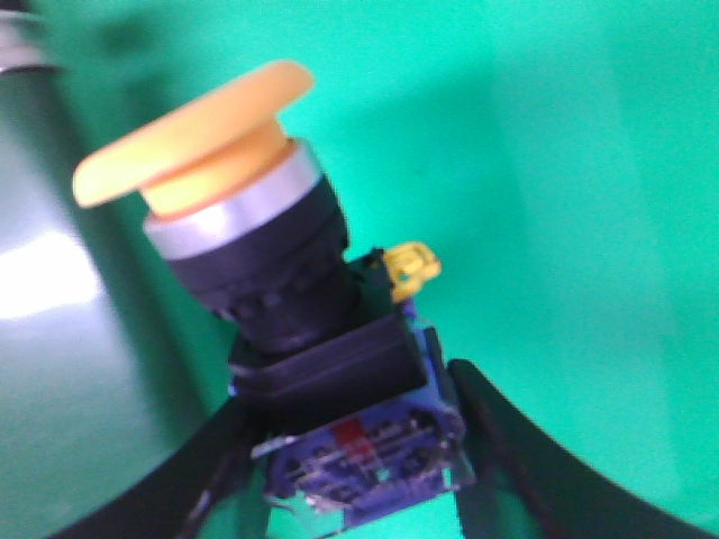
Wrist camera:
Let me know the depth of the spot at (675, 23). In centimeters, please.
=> ~21.0 cm
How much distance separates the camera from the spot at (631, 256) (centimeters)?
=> ~22.3 cm
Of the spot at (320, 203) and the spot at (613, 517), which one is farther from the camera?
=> The spot at (320, 203)
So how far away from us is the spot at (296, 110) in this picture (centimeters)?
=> ~20.9 cm
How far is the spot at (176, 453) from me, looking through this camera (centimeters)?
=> ~8.2 cm
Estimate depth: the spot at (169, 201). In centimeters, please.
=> ~8.0 cm
